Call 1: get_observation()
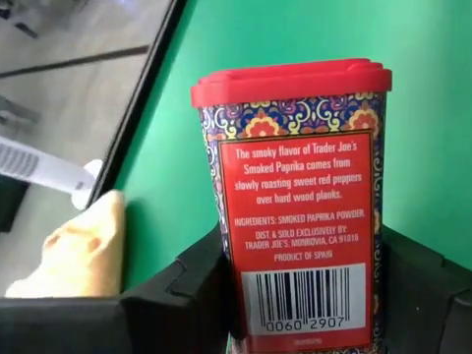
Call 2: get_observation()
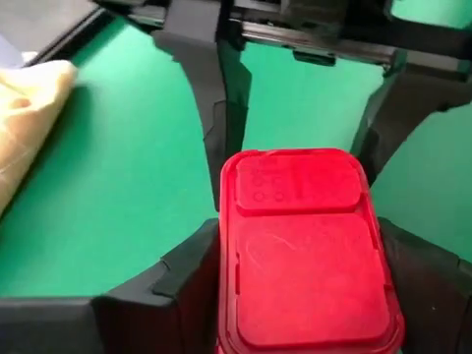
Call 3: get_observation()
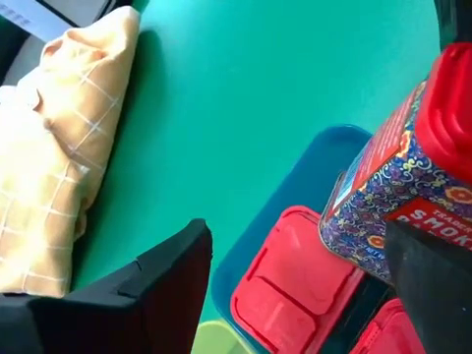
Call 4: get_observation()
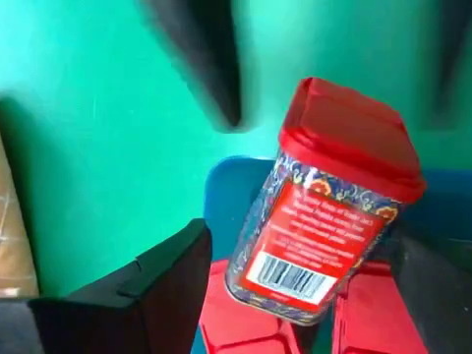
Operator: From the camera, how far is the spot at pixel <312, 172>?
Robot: Around 9.1 cm.
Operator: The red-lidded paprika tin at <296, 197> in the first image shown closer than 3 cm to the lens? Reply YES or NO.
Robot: NO.
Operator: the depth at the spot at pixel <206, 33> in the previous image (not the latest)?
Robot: The camera is 33.0 cm from the spot at pixel <206, 33> in the previous image (not the latest).
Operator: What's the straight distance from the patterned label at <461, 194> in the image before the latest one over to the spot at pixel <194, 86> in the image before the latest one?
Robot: Around 27.9 cm.
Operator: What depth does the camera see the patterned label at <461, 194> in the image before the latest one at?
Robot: Around 7.5 cm.
